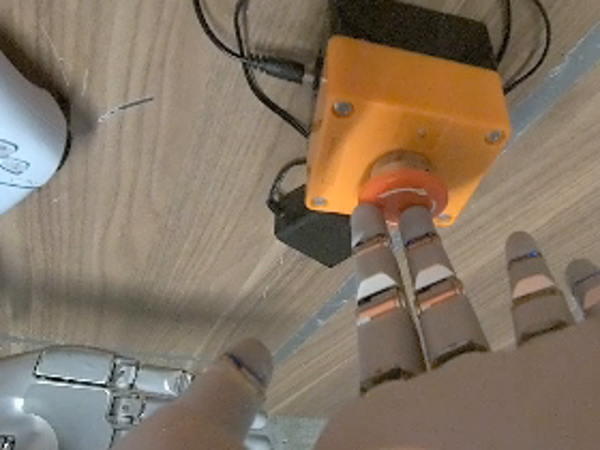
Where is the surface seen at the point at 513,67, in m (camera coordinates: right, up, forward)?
(0.102, 0.069, 0.211)

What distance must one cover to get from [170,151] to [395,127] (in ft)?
0.490

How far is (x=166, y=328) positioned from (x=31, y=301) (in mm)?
99

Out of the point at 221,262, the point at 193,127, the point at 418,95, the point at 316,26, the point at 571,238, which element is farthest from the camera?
the point at 221,262

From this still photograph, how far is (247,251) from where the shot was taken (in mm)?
350

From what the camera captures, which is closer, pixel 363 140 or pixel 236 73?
pixel 363 140

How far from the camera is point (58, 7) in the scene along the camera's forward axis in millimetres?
220

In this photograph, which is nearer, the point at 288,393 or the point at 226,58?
the point at 226,58

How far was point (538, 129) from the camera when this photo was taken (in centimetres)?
23.8

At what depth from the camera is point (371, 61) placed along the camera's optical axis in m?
0.172

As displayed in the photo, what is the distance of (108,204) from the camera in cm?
31.9

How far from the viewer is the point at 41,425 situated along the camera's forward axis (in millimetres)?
366

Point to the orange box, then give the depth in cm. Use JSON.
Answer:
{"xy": [410, 112], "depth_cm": 16.4}

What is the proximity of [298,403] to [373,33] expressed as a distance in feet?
1.663

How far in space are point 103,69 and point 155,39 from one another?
3.1 cm

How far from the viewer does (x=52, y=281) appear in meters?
0.396

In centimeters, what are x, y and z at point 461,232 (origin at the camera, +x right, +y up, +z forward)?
(11.3, -0.5, 31.3)

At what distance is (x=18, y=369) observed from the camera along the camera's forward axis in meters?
0.376
